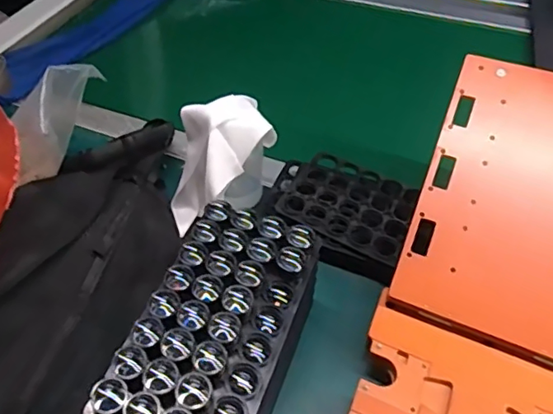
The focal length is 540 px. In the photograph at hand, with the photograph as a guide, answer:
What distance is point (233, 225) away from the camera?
0.431 m

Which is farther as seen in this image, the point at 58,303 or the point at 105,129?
the point at 105,129

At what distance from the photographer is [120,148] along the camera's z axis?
1.870 feet

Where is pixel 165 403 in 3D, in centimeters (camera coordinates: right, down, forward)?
(-7.0, 12.0, 33.8)

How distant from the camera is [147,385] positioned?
1.133 feet

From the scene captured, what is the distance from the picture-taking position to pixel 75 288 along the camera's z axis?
477 millimetres

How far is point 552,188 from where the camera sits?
0.462 metres

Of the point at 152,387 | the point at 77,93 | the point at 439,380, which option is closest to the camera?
the point at 152,387

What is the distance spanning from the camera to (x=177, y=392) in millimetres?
342

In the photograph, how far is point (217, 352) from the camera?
36.4cm

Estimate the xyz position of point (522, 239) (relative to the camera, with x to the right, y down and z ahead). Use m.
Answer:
(0.191, 0.023, 0.454)

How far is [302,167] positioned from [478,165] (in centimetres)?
17.3

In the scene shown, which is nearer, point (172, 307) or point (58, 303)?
point (172, 307)

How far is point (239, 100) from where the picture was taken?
1.655 ft

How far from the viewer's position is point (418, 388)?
425mm

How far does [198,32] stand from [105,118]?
374 millimetres

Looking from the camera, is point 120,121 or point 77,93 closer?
point 77,93

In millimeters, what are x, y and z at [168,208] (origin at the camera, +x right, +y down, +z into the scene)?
(-113, 1, 545)

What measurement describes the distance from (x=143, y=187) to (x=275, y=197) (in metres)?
0.138

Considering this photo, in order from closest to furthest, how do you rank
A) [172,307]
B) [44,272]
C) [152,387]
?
[152,387] → [172,307] → [44,272]

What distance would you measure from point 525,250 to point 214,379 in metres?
0.264

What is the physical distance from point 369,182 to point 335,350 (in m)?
0.177

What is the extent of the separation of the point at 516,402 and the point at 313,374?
146 millimetres
